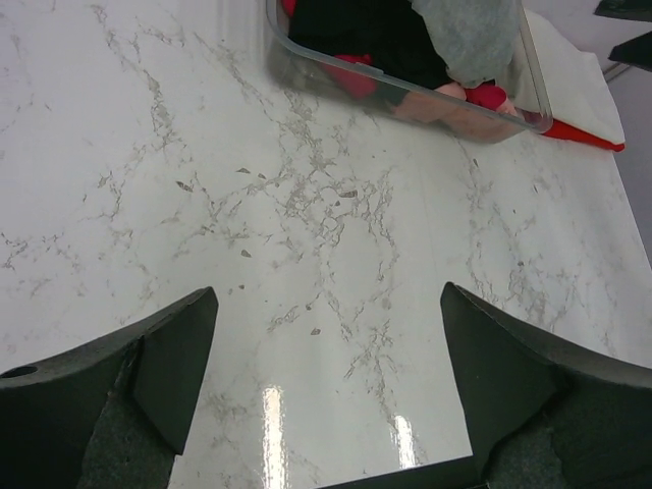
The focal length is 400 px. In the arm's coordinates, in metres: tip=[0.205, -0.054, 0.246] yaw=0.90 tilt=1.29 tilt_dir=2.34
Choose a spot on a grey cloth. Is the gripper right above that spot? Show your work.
Grey cloth: pixel (474, 33)
Where the gripper would land: (215, 360)
Offset right in the picture: about 0.221 m
Offset up in the picture: about 0.349 m
Picture right, in the arm's axes = (cos(yaw), sin(yaw)) = (cos(0.90), sin(0.90)) = (0.622, 0.783)
Picture up, in the arm's axes = (-sin(yaw), cos(yaw)) = (-0.783, 0.622)
Move = offset right * picture right + offset up * picture up = 0.221 * (0.622, 0.783) + 0.349 * (-0.783, 0.622) = (-0.136, 0.390) m
Target = tip + move = (0.205, -0.054) + (-0.136, 0.390) = (0.069, 0.336) m
Length of the move = sqrt((-0.136)^2 + 0.390^2) = 0.413 m
Lined up (within 0.02 m)? 0.413 >= 0.02, so no
